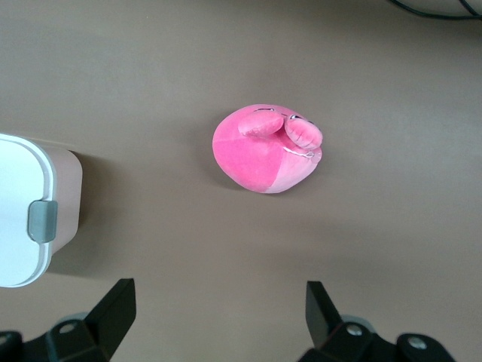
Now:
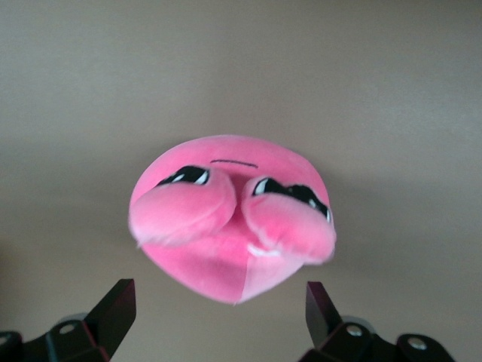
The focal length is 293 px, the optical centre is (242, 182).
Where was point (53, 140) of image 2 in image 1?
[161, 103]
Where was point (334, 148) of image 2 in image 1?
[325, 121]
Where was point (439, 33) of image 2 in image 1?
[386, 60]
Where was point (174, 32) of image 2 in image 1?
[239, 48]
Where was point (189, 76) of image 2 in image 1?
[245, 73]
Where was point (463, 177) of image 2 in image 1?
[398, 143]
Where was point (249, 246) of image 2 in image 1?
[284, 147]
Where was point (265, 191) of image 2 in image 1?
[295, 117]
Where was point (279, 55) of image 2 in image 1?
[297, 65]
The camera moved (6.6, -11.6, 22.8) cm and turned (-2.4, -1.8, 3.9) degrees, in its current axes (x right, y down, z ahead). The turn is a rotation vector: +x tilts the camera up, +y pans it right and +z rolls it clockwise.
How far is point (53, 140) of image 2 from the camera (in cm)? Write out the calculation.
Match in image 1: (161, 103)
Lens distortion: small
Corrected for the turn = (161, 103) rotated by (2.4, 1.8, -3.9) degrees = (164, 96)
Parallax in x = 164 - 53 = 111 px
Pixels from centre = 164 - 242 = -78 px
Depth = (focal length × move right - pixels from centre × move ahead) / parallax = (293 × 6.6 - (-78) × 22.8) / 111 = (1933.8 - (-1778.4)) / 111 = 3712.2 / 111 = 33.4 cm
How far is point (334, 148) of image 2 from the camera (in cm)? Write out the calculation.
Match in image 1: (325, 121)
Lens distortion: small
Corrected for the turn = (325, 121) rotated by (2.4, 1.8, -3.9) degrees = (331, 101)
Parallax in y = 101 - 148 = -47 px
Pixels from centre = 101 - 182 = -81 px
Depth = (focal length × move down - pixels from centre × move ahead) / parallax = (293 × (-11.6) - (-81) × 22.8) / (-47) = (-3398.8 - (-1846.8)) / (-47) = -1552 / (-47) = 33.0 cm
